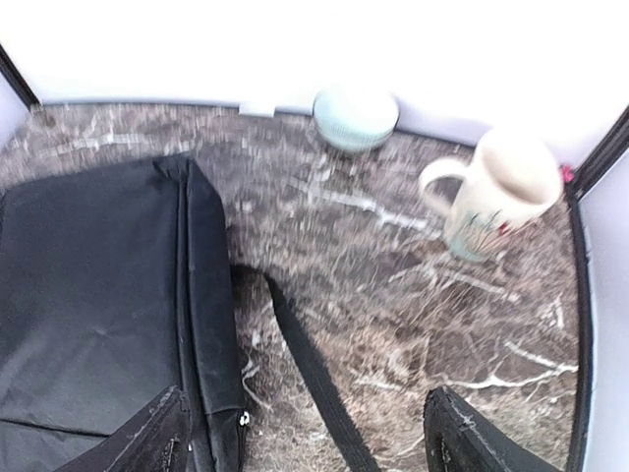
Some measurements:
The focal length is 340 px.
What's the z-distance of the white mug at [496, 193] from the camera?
Roughly 0.258m.
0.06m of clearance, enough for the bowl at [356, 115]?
No.
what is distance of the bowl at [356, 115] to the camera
Roughly 0.428m.
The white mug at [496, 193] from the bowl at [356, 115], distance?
Roughly 0.232m.
